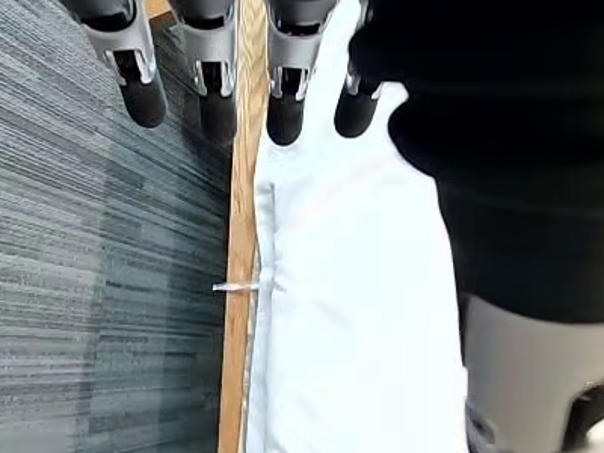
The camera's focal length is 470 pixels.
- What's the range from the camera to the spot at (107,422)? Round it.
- 74 cm.
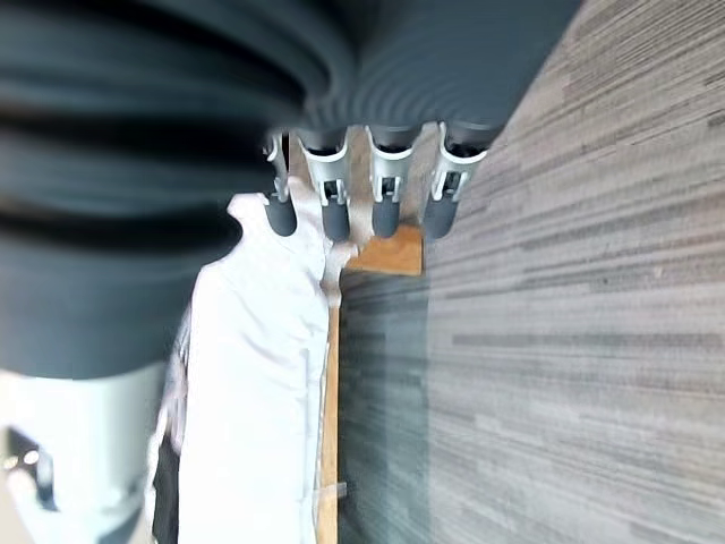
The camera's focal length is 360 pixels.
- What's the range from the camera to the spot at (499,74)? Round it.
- 7 cm.
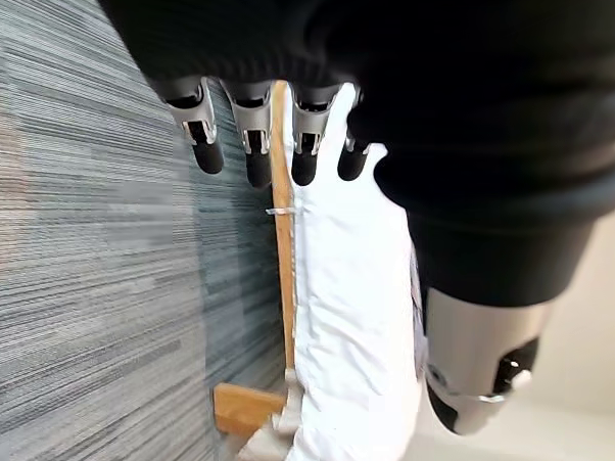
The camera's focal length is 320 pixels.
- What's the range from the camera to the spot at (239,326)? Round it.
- 100 cm.
